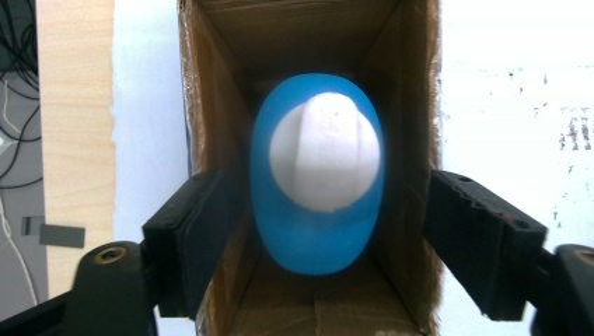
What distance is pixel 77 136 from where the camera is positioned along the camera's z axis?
0.989ft

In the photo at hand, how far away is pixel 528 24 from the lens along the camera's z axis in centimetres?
27.6

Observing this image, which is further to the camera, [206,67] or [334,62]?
[334,62]

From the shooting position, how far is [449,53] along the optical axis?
0.278 meters

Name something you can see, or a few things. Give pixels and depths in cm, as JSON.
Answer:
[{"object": "blue bottle", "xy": [318, 174], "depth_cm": 8.3}]

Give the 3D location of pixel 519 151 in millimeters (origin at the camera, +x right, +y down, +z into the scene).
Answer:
(205, -15, 280)

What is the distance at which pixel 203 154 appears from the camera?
0.122 m

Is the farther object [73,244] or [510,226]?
[73,244]

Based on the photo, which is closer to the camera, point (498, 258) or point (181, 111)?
point (498, 258)

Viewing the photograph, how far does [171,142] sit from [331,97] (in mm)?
243

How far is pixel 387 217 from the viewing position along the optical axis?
0.163m

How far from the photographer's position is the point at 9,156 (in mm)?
973

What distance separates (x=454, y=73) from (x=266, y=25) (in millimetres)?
204

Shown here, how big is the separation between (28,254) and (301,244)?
1258 mm

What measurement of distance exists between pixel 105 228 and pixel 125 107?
0.124 m

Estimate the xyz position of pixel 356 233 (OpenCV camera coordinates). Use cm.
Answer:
(2.2, 2.4, 11.5)

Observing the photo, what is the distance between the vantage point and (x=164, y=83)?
0.939 ft

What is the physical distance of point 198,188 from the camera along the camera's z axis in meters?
0.084
